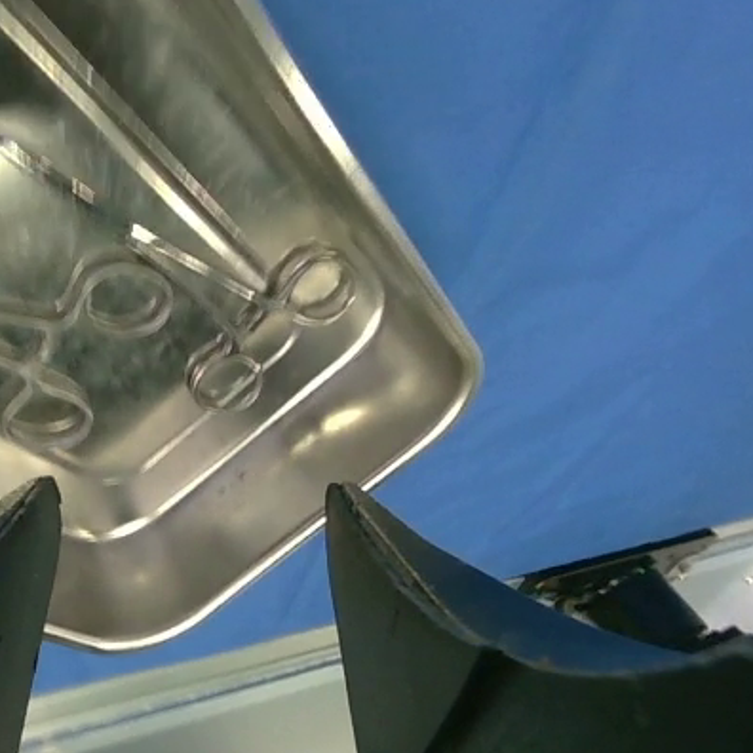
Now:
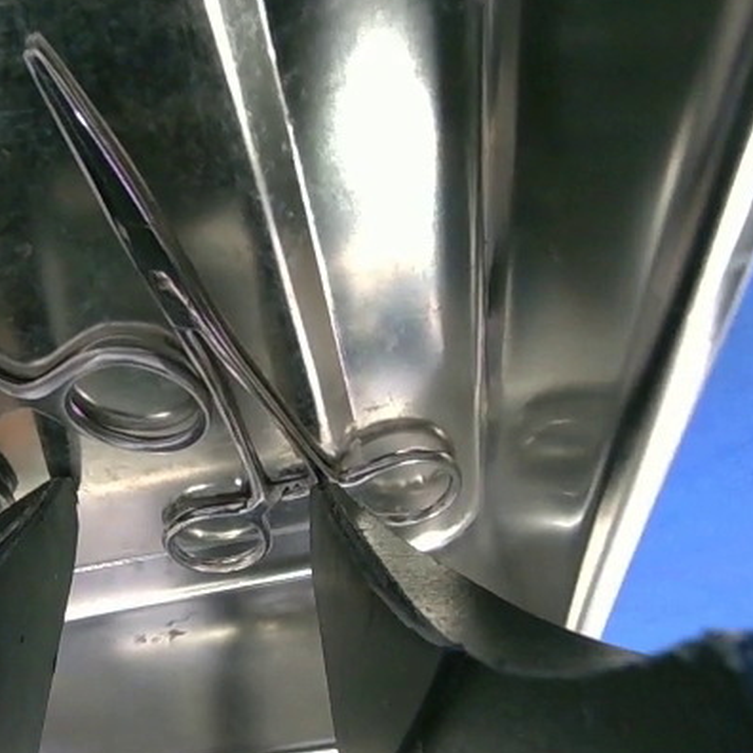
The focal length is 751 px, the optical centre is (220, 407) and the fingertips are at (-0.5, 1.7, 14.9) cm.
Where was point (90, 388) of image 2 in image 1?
[98, 304]
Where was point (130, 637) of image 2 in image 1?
[215, 493]
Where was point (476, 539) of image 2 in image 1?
[393, 309]
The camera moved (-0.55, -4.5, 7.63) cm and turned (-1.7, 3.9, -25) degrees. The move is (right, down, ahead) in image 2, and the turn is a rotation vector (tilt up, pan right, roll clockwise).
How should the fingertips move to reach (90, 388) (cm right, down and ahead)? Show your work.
In image 1: (98, 304)
Lens distortion: small
With the camera's turn undone = (98, 304) rotated by (1.7, -3.9, 25) degrees = (107, 227)
Shift in y = 227 - 388 = -161 px
Pixels from centre = 227 - 407 = -180 px
Depth = (focal length * move down - pixels from centre * move ahead) / shift = (751 * (-4.5) - (-180) * 7.63) / (-161) = (-3379.5 - (-1373.4)) / (-161) = -2006.1 / (-161) = 12.5 cm
Right of the camera = (x - centre x) * depth / focal length = (90 - 220) * 12.5 / 751 = -2.2 cm
Down from the camera = (y - centre y) * depth / focal length = (388 - 407) * 12.5 / 751 = -0.3 cm
Offset = (right, down, depth) - fingertips = (-2.2, -0.3, 12.5) - (-0.5, 1.7, 14.9) = (-1.7, -2.0, -2.4) cm
Between the fingers? no
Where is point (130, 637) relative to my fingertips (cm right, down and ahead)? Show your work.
In image 1: (215, 493)
Lens distortion: small
With the camera's turn undone = (215, 493) rotated by (1.7, -3.9, 25) degrees = (134, 450)
Shift in y = 450 - 637 = -187 px
Pixels from centre = 450 - 407 = 43 px
Depth = (focal length * move down - pixels from centre * move ahead) / shift = (751 * (-4.5) - 43 * 7.63) / (-187) = (-3379.5 - 328.09) / (-187) = -3707.59 / (-187) = 19.8 cm
Right of the camera = (x - centre x) * depth / focal length = (130 - 220) * 19.8 / 751 = -2.4 cm
Down from the camera = (y - centre y) * depth / focal length = (637 - 407) * 19.8 / 751 = 6.1 cm
Offset = (right, down, depth) - fingertips = (-2.4, 6.1, 19.8) - (-0.5, 1.7, 14.9) = (-1.9, 4.4, 4.9) cm
Between the fingers? no
